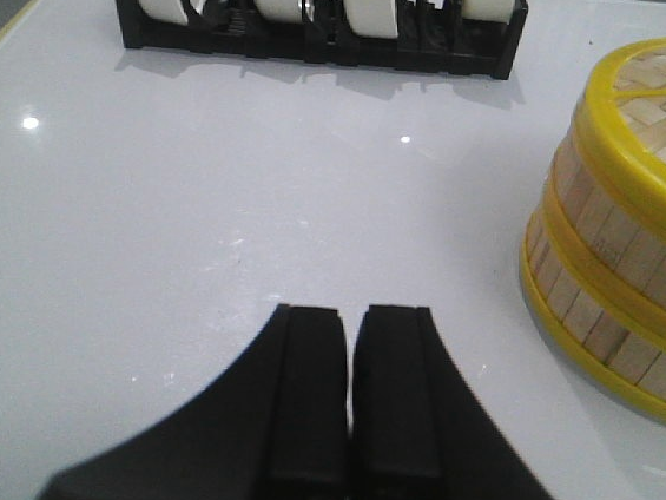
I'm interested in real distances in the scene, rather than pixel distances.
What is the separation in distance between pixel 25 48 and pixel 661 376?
24.22 inches

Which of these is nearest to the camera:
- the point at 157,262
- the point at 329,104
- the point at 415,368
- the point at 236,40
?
the point at 415,368

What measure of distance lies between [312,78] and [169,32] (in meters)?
0.153

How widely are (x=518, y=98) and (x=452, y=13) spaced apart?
123 millimetres

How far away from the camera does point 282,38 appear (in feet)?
1.909

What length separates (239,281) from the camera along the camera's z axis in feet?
1.303

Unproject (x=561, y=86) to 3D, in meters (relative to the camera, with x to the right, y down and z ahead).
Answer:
(0.238, -0.170, 0.589)

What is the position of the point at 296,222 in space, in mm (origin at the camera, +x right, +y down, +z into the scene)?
(-28, -21, 437)

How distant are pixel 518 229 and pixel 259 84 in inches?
11.27

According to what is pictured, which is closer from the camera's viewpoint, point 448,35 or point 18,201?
point 18,201

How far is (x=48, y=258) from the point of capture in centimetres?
40.2

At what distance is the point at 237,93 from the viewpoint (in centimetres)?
54.8

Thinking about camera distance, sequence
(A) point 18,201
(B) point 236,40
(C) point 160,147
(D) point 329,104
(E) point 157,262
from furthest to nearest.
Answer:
(B) point 236,40, (D) point 329,104, (C) point 160,147, (A) point 18,201, (E) point 157,262

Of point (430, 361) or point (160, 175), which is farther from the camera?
point (160, 175)

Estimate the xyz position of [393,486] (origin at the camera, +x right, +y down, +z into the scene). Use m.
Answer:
(0.008, 0.029, 0.074)

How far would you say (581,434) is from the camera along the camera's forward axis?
0.335 meters

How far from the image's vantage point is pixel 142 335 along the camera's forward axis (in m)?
0.365

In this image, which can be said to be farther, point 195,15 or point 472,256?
point 195,15

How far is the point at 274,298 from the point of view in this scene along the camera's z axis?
1.277 feet

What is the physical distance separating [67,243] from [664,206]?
371 mm

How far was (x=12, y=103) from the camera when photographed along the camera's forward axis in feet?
1.702

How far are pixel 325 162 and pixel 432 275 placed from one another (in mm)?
144

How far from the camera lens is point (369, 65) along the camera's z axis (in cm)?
59.1
